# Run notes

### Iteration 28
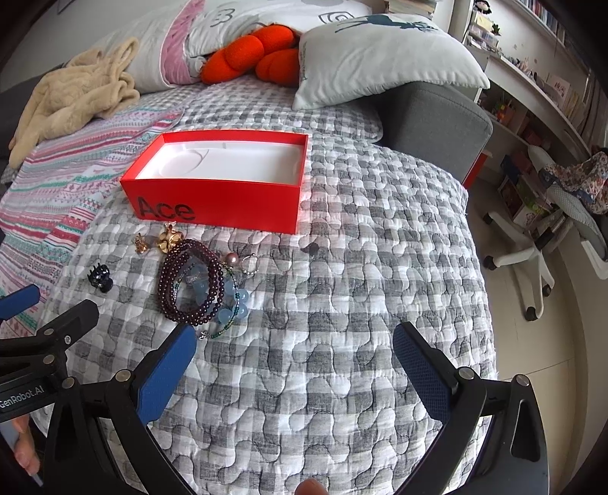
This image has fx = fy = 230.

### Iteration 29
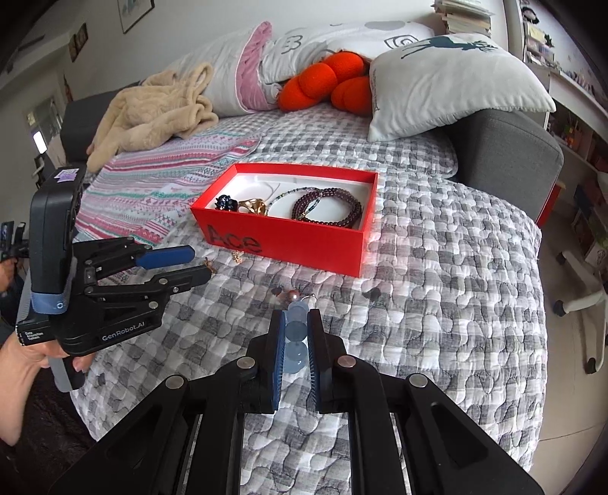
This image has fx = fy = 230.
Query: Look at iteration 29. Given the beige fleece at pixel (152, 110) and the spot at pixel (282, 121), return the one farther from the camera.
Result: beige fleece at pixel (152, 110)
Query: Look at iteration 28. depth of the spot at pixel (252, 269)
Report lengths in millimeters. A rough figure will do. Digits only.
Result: 194
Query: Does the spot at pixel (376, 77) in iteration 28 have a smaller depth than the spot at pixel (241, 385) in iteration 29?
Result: nope
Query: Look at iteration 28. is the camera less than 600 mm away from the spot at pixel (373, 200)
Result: yep
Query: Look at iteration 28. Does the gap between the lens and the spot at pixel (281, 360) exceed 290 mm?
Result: nope
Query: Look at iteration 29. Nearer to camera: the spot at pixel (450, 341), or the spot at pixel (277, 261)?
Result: spot at pixel (450, 341)
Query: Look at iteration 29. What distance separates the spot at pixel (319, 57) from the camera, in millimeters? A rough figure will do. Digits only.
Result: 582
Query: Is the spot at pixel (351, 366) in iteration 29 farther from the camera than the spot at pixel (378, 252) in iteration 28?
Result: nope
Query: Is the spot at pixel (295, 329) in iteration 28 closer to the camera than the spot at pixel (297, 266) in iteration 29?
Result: yep
